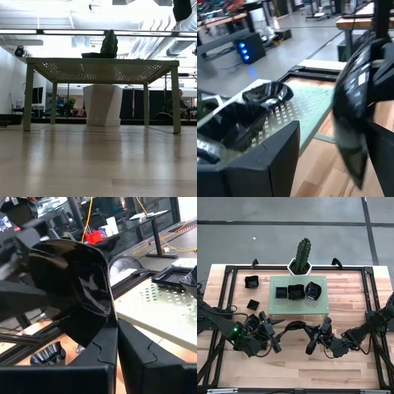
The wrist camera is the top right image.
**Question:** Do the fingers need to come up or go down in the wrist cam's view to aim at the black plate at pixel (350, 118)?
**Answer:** up

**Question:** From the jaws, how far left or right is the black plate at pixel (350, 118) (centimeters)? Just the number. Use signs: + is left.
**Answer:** -0.7

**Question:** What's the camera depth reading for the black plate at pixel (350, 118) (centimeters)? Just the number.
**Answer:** 9.9

